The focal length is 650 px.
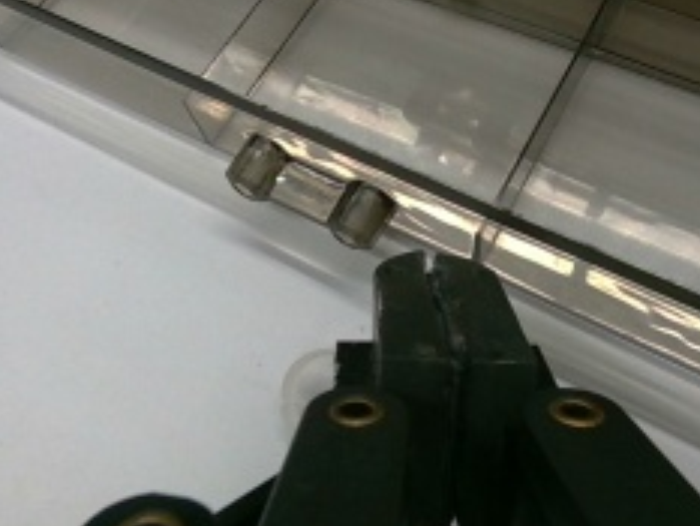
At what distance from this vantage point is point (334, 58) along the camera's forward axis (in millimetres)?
168

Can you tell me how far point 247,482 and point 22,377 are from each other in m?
0.056

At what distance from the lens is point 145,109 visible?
162mm

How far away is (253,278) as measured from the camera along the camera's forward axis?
0.478ft

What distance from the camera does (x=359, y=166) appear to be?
0.401ft

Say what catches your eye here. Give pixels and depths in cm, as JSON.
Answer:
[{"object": "handle", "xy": [304, 187], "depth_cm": 13.5}]

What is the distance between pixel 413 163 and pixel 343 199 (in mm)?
30

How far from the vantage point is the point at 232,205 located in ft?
0.506

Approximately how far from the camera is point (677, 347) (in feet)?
0.397

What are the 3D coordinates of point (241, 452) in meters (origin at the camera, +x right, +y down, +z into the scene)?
(-0.021, 0.038, 0.129)

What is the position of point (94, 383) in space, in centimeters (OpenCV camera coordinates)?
(-5.4, 2.5, 13.9)

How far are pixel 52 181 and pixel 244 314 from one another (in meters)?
0.063

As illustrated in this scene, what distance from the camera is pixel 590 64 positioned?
0.157 m

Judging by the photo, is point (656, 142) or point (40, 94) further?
point (40, 94)

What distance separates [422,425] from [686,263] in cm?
9.4

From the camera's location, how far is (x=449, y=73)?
6.37 inches

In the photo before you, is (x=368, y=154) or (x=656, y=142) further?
(x=656, y=142)

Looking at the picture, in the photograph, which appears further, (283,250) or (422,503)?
(283,250)
